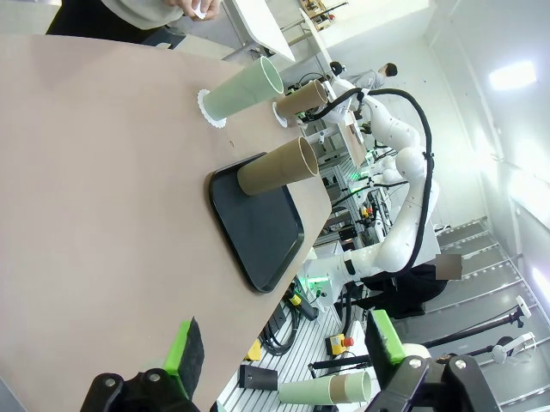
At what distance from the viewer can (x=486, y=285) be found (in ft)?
11.71

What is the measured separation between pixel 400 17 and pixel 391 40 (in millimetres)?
905

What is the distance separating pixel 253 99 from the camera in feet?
2.00

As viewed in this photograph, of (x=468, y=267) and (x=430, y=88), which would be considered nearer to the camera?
(x=468, y=267)

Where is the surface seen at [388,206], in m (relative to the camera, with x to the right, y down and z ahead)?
(1.219, -0.014, 3.142)

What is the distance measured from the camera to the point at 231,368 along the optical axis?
45.8 cm

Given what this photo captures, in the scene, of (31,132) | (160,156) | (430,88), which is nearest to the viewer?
(31,132)

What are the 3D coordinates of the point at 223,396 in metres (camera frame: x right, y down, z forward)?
(-0.112, 0.418, 0.595)

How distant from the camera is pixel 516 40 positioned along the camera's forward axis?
6.278 feet

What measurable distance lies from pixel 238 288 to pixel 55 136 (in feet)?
1.29

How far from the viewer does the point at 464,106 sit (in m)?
4.02

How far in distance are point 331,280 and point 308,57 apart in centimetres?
358.5

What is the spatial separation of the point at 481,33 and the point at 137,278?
12.357ft

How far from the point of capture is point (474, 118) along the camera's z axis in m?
3.78

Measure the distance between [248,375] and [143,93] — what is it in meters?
0.65

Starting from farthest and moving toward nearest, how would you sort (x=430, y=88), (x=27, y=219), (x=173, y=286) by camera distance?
(x=430, y=88) > (x=173, y=286) > (x=27, y=219)

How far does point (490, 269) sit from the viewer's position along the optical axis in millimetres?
3788

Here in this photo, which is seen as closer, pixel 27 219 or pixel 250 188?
pixel 27 219

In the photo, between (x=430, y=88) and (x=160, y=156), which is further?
(x=430, y=88)

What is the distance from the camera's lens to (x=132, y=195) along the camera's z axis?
403 mm

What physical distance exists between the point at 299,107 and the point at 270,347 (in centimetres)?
74.9

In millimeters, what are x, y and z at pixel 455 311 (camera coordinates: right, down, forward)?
(2470, 1404, 3551)

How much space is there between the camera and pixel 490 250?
4.16m
